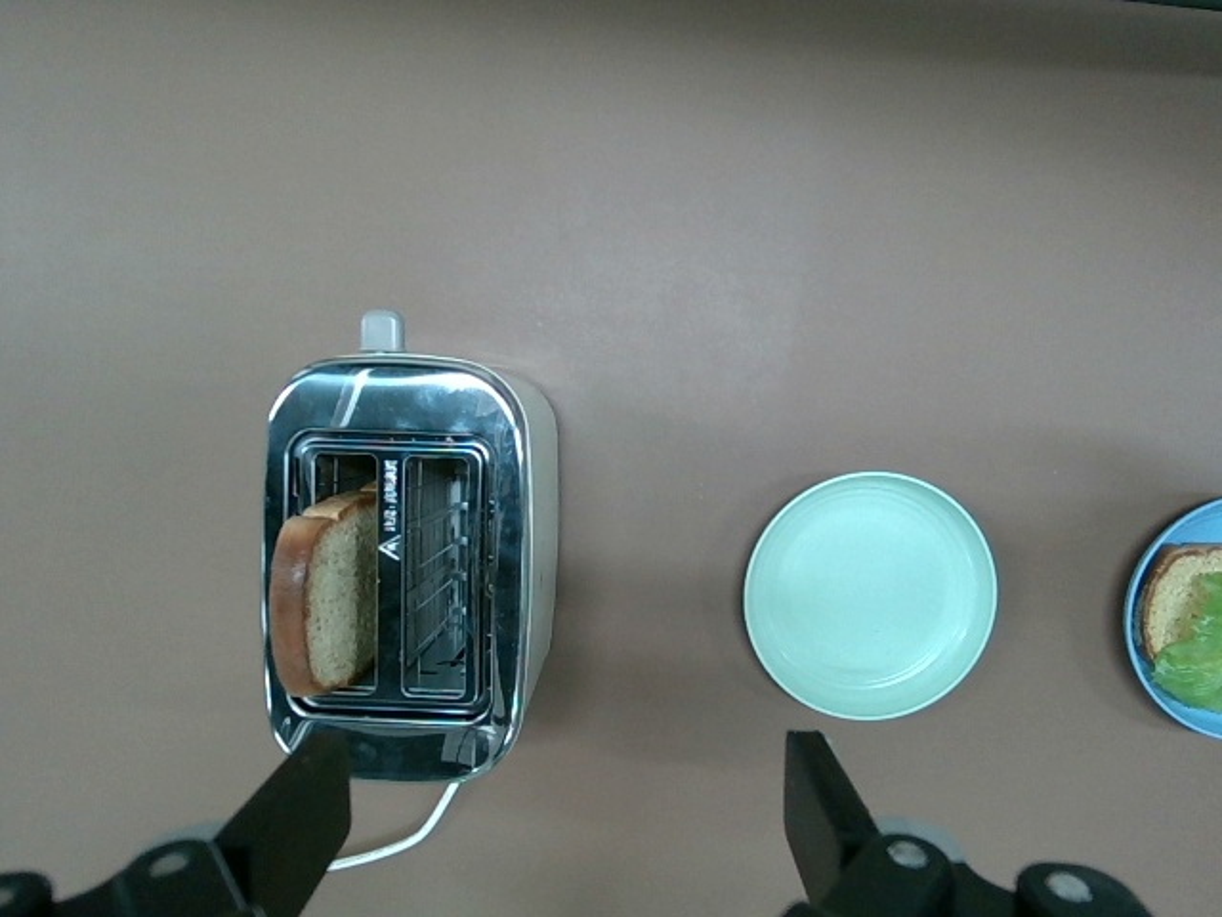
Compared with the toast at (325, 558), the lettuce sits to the right in the photo.
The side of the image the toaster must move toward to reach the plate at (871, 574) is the right.
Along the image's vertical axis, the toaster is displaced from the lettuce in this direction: up.
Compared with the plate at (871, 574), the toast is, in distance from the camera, closer.
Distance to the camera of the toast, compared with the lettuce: closer.
